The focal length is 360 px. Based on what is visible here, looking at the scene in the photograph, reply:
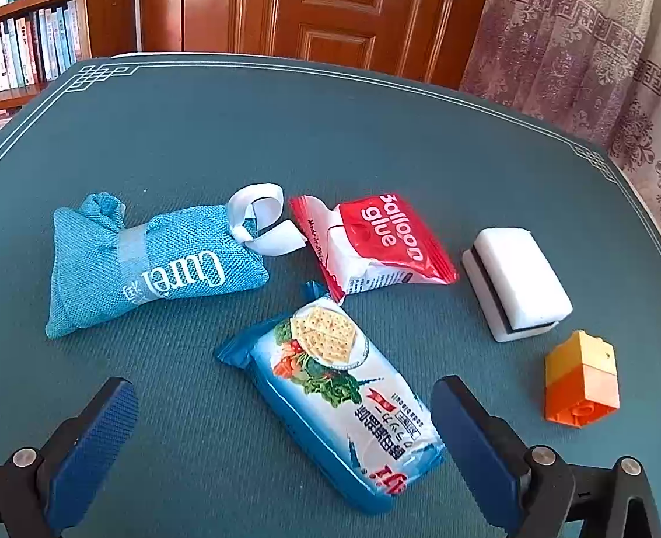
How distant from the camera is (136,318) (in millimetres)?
148

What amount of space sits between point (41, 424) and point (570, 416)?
0.256 m

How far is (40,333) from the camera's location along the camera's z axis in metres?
0.130

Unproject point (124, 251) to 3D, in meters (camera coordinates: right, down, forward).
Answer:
(-0.080, -0.007, 0.124)

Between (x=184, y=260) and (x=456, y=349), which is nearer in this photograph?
(x=184, y=260)

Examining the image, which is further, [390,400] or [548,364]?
[548,364]

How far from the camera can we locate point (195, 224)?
131 millimetres

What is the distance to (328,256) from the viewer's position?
0.532ft

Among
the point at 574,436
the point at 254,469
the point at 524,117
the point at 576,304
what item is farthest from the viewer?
the point at 524,117

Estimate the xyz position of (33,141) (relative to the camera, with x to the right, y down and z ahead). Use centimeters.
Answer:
(-25.0, -11.4, 21.6)

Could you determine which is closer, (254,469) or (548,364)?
(254,469)

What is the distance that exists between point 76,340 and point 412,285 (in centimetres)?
17.2

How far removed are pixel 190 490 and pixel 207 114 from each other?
0.873ft

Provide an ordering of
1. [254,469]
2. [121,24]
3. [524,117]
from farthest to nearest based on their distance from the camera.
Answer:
[121,24] → [524,117] → [254,469]

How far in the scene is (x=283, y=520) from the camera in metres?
0.110

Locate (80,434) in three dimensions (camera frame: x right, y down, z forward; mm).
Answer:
(-61, 41, 66)

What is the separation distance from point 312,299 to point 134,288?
79mm

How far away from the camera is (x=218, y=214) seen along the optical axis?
0.143m

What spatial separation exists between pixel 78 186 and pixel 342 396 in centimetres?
21.1

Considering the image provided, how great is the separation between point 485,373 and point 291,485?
0.108m

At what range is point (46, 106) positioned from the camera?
24.9 cm

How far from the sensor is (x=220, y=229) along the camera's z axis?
0.445 ft

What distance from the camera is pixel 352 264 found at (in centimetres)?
16.0
